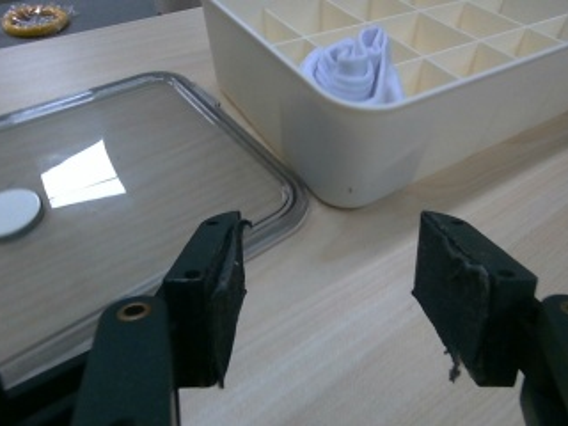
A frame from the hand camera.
Question: Give me the range from the camera to the rolled white cloth located at (359, 70). In inches, please. Round it.
Answer: 8 inches

Question: camera to the point at (199, 75) distance pls
In inches, please. Round it.
Answer: 13 inches

Question: Between the point at (199, 75) and the point at (433, 61), what's the distance? In inches, please. Round it.
Answer: 8 inches

Question: Please report the distance between the lens and the point at (247, 222). In inches, please. Round it.
Answer: 8 inches

Question: If you stretched a string from the rolled white cloth located at (359, 70) straight to the point at (329, 322), how long would it be? In inches, please. Round it.
Answer: 5 inches

Question: Work out how far the point at (247, 222) is from the point at (462, 206). In inches, please. Round it.
Answer: 5 inches

